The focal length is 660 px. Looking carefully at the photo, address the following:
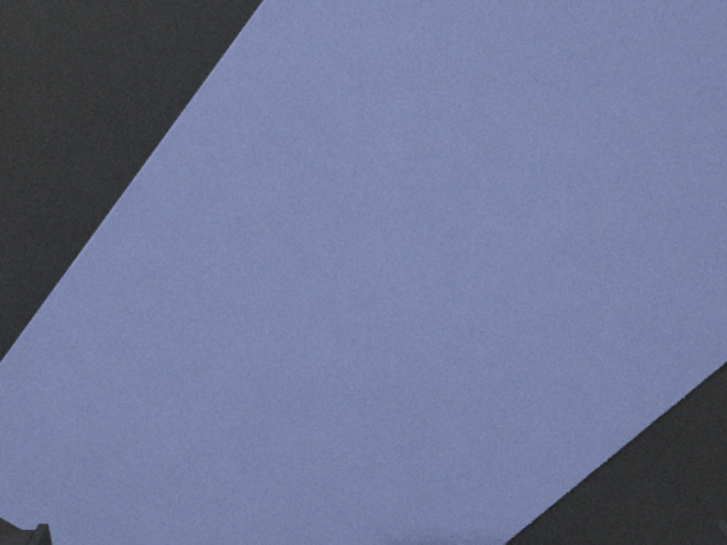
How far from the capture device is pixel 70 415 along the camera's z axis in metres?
0.148

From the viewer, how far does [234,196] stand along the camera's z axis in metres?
0.130

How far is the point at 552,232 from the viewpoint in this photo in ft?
0.449

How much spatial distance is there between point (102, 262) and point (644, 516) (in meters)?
0.162

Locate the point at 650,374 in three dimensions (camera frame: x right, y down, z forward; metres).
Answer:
(0.063, 0.023, 0.151)

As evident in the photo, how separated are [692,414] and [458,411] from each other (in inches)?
2.79

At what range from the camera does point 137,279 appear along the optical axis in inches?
5.36

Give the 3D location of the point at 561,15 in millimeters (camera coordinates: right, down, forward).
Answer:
(35, -46, 121)

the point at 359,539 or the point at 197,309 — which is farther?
the point at 359,539

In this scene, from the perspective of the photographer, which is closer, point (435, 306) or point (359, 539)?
point (435, 306)

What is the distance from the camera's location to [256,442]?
153 mm

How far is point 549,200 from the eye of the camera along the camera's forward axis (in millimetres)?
134

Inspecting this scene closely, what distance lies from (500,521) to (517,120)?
9.8 centimetres

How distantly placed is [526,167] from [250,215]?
55 mm

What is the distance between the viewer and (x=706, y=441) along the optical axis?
0.602 feet

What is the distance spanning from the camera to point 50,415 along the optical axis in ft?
0.485
